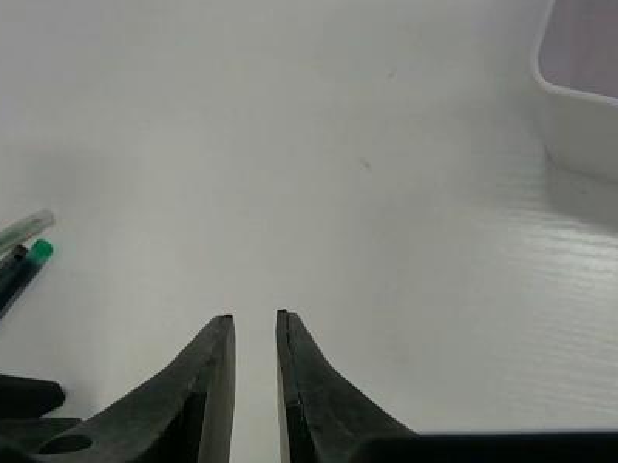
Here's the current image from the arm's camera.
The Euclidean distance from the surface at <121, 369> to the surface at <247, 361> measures 2.8in.
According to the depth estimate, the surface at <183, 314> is 11.4in from the camera.
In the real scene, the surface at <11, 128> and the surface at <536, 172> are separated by 11.9in, point to point.
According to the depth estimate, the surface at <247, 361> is 10.6in from the camera.
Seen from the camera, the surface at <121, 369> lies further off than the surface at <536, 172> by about 2.1in.
